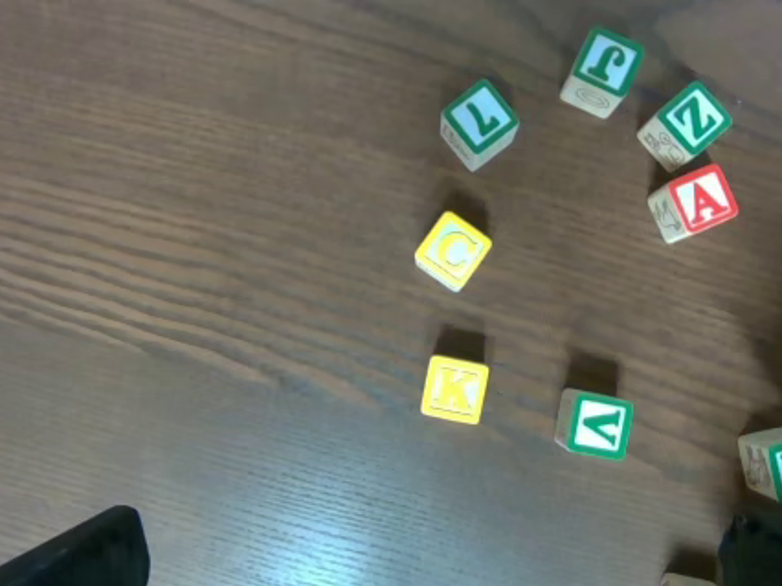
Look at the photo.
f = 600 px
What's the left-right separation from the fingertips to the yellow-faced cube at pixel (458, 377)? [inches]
0.6in right

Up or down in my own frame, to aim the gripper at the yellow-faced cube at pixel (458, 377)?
Down

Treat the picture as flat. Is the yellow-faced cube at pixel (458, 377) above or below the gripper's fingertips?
Above

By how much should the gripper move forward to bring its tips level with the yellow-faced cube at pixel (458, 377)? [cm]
Approximately 19.1cm

